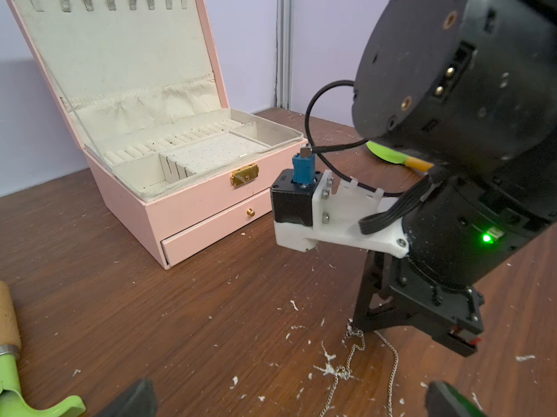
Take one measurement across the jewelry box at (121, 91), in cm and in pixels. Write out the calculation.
True size ≈ 25.0 cm
Opposite edges: (67, 123), (213, 39)
Size in the image = √((213 − 67)² + (123 − 39)²) = 168 px
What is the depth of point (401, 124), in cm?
10.0
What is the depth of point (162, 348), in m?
0.231
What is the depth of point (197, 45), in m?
0.448
